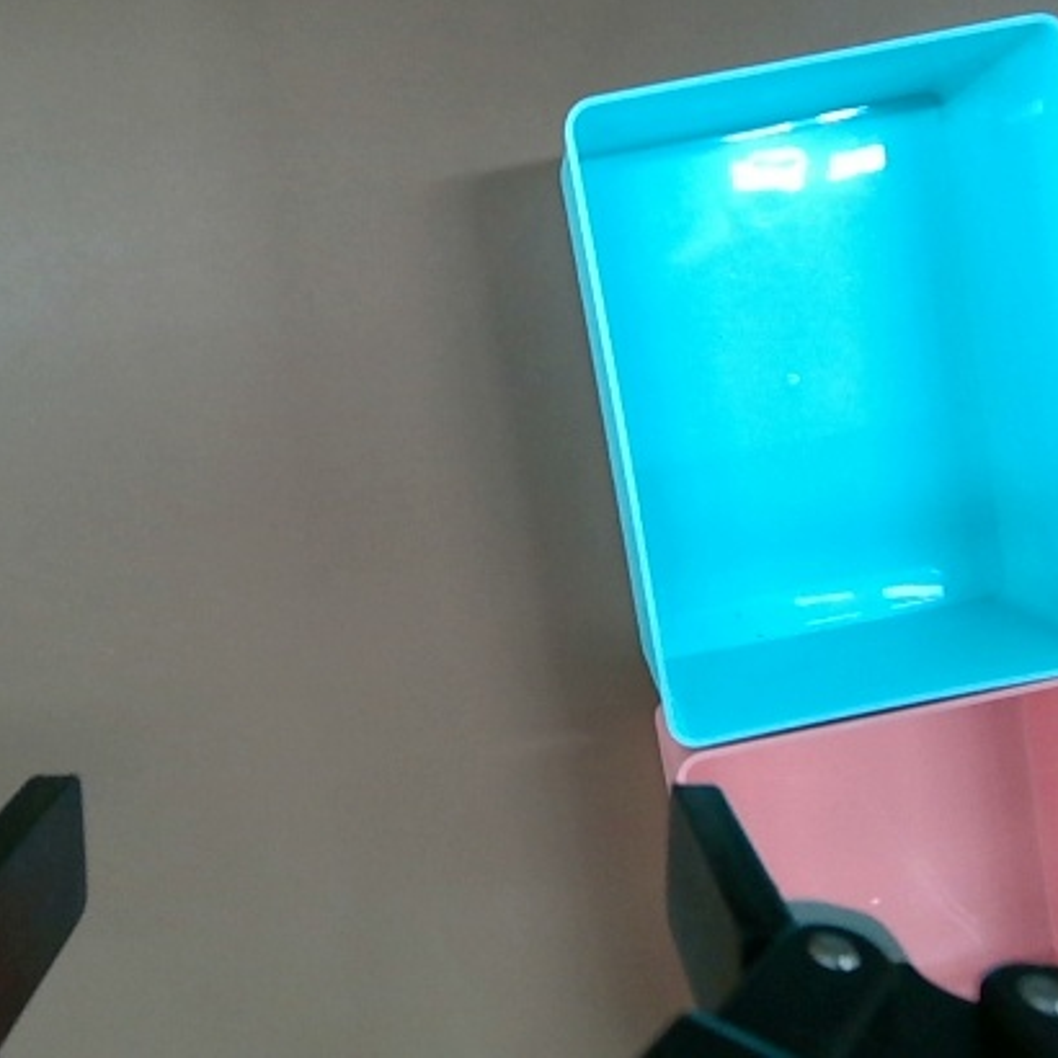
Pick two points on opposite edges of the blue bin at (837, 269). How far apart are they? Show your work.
Real size ~ 31.9 cm
Edges: (805, 57), (917, 700)
Size in the image = sqrt((917 - 805)**2 + (700 - 57)**2) = 653 px
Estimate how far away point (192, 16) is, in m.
0.553
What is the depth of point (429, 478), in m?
0.582
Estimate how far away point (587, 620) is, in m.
0.592
